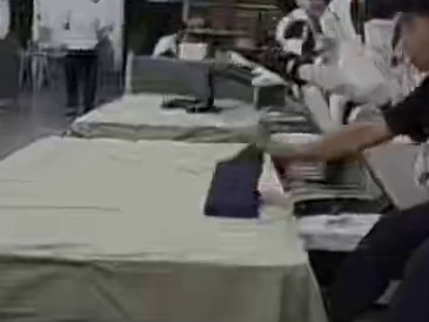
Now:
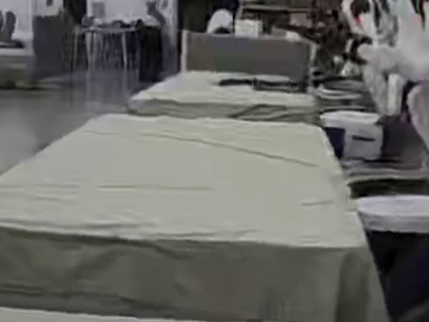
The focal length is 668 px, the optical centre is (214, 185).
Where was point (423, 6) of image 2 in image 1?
[364, 27]
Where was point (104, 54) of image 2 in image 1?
[49, 78]
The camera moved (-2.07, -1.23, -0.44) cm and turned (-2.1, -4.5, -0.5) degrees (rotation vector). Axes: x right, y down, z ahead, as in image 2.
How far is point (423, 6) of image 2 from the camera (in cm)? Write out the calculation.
Match in image 1: (364, 27)
Lens distortion: too large to triangulate
Depth ≈ 228.5 cm
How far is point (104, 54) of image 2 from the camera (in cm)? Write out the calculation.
Match in image 1: (49, 78)
Lens distortion: too large to triangulate
Depth ≈ 760.1 cm
